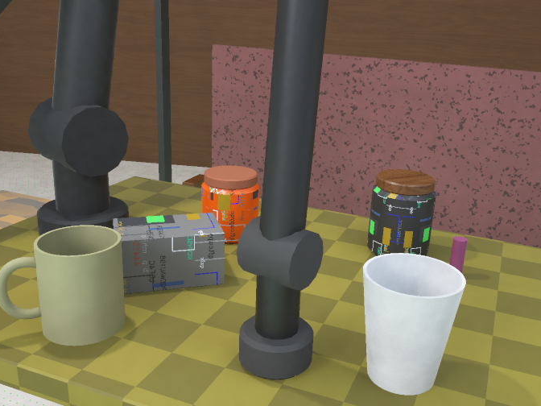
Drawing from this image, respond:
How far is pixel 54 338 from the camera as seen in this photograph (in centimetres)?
56.3

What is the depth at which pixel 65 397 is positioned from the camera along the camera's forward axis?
1.696ft

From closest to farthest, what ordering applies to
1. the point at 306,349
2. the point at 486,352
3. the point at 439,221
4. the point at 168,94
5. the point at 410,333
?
the point at 410,333 → the point at 306,349 → the point at 486,352 → the point at 439,221 → the point at 168,94

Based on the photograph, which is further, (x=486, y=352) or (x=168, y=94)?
(x=168, y=94)

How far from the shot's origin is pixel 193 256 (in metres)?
0.67

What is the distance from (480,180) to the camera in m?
1.15

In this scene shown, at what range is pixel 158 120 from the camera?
2.81 m

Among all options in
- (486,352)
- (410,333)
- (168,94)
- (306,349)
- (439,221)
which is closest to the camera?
(410,333)

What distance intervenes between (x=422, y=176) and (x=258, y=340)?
1.220 feet

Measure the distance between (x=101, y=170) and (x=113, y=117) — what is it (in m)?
0.07

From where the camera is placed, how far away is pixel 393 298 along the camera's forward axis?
1.525 feet

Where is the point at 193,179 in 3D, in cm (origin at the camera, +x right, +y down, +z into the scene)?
(-34.4, -10.6, 258.7)

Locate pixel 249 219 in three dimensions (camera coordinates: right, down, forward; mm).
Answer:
(-30, 23, 800)

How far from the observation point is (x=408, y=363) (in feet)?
1.59

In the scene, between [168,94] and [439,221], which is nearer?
[439,221]

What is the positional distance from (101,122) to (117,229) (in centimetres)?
16.6

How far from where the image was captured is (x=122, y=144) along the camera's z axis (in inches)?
30.92

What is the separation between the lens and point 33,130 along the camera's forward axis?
0.78 metres

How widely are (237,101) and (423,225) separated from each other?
686 mm

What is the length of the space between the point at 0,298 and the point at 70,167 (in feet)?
0.80

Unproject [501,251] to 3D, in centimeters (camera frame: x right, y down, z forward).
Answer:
(33.5, 7.1, 81.5)

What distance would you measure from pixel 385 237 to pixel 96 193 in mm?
397
